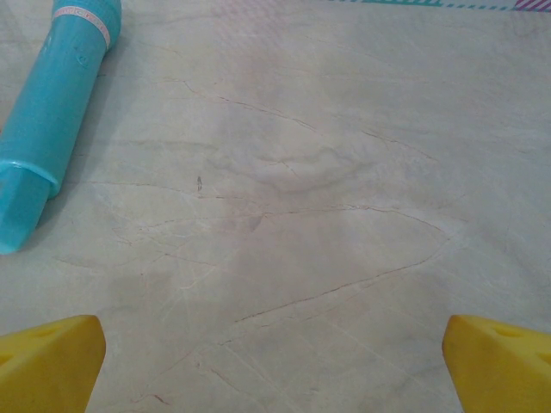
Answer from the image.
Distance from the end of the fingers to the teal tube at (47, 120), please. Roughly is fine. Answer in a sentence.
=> The distance from the fingertips to the teal tube at (47, 120) is 166 millimeters.
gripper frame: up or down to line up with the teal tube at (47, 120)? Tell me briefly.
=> The gripper should go up.
